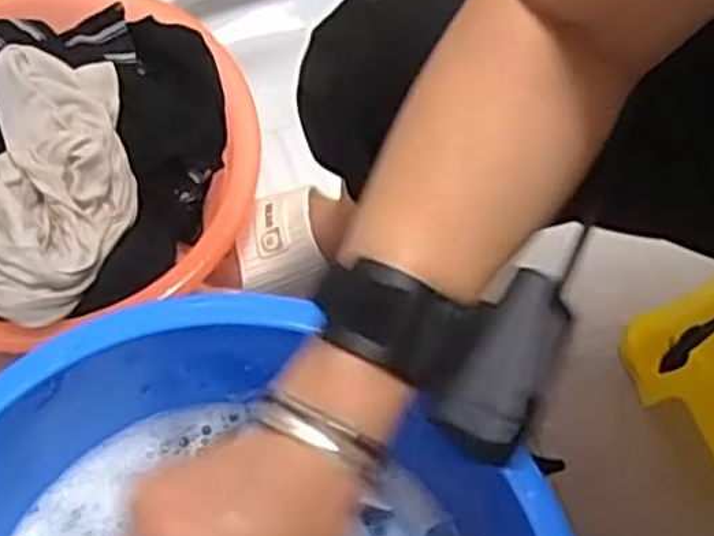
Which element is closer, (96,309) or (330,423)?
(330,423)

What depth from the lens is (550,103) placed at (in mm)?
333

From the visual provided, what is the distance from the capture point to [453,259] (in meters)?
0.333

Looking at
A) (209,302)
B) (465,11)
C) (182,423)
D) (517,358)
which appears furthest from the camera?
(182,423)

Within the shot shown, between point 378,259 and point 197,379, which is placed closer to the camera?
point 378,259

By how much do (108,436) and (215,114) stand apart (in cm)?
31.7

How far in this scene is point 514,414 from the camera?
31.0 cm

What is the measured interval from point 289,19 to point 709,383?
0.626 metres

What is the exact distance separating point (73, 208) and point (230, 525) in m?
0.420

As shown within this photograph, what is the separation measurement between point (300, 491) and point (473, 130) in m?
0.148

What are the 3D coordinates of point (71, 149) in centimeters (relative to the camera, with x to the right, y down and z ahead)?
(-21.6, -9.0, 65.6)

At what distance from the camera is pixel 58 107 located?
676 millimetres

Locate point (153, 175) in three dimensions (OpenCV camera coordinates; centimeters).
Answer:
(-17.0, -7.8, 73.0)

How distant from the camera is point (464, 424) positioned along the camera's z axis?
31.0cm

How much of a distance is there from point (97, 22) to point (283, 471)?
1.943ft

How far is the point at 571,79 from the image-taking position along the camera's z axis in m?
0.333

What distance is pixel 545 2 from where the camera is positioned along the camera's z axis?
1.072 feet

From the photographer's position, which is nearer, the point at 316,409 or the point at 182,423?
the point at 316,409

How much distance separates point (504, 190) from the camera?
333 millimetres

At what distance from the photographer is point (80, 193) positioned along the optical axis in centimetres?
66.4

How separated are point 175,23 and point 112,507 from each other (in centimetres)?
43.5

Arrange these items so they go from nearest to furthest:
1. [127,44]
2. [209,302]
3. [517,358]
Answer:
[517,358] → [209,302] → [127,44]

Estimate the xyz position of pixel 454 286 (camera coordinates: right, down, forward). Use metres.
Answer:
(0.037, 0.007, 0.334)
